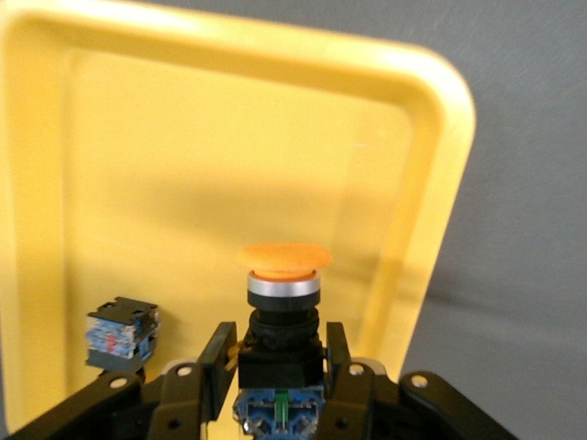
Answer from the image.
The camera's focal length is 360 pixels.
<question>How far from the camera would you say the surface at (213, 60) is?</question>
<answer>Approximately 7.6 inches.</answer>
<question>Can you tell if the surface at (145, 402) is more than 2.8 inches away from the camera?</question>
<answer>Yes.</answer>
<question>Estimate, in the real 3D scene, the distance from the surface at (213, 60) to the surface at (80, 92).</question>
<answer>Approximately 3.8 inches.</answer>
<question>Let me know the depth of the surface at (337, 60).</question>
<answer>Approximately 6.6 inches.</answer>
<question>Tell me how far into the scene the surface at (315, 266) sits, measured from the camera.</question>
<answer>Approximately 5.7 inches.</answer>
